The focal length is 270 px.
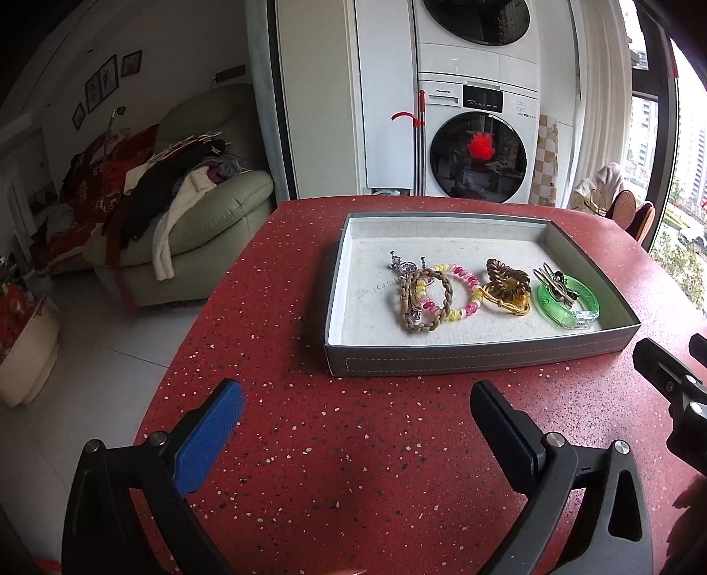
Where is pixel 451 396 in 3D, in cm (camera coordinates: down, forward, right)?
(6.4, 17.1, 6.5)

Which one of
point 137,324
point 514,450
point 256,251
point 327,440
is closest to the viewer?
point 514,450

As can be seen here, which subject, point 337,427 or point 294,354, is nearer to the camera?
point 337,427

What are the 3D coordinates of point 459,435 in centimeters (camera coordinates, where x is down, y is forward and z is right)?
(8.4, 14.9, 6.5)

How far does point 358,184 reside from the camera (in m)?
1.00

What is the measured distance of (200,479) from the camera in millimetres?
63

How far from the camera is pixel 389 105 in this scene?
3.273 feet

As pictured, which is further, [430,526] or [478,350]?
[478,350]

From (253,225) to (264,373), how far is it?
83.9 cm

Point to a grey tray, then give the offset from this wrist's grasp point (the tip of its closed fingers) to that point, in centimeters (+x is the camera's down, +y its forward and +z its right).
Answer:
[477,356], offset (0.2, 3.7, 8.1)

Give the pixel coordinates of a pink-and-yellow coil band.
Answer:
(460,288)

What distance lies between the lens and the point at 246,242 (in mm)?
886

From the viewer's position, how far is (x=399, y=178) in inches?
49.05

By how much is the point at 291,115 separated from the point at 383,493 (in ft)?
3.61

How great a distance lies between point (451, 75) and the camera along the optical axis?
2.712 ft

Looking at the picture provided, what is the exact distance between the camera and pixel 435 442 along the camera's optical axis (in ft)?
0.48

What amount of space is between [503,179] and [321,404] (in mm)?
1362

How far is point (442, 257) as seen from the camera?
0.967 ft

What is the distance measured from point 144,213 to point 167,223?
0.14 meters
